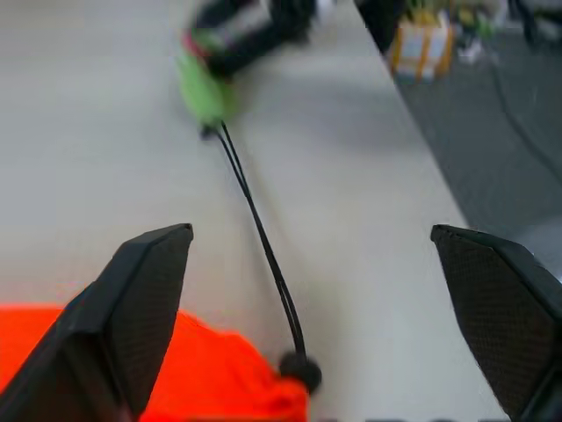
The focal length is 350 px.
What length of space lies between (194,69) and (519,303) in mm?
229

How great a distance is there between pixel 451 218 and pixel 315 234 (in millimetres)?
86

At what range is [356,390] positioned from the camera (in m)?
0.146

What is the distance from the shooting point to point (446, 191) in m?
0.226

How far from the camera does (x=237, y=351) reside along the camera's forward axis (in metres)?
0.152

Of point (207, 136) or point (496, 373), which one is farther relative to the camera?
point (207, 136)

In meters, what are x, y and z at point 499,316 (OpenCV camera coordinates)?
(0.046, 0.022, 0.072)

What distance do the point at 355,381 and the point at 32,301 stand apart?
160mm

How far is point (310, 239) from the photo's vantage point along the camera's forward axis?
0.195 m

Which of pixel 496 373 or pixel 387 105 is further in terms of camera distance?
pixel 387 105

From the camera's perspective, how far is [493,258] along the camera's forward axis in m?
0.074

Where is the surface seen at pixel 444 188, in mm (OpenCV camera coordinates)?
(108, -15, 228)

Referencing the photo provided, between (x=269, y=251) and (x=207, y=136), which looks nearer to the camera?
(x=269, y=251)

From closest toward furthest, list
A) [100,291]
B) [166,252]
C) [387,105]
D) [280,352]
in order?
[100,291]
[166,252]
[280,352]
[387,105]

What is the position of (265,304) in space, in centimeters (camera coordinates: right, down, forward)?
(-0.8, 4.6, 16.9)

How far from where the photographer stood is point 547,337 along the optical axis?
2.37 inches

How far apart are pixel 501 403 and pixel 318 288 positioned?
0.109m

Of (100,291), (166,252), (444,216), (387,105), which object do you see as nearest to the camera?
(100,291)

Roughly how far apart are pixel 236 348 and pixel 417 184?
15.6cm

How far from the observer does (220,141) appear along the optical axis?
0.246m

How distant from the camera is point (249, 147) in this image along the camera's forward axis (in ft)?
0.797

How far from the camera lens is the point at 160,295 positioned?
0.255ft

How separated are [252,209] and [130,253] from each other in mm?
133
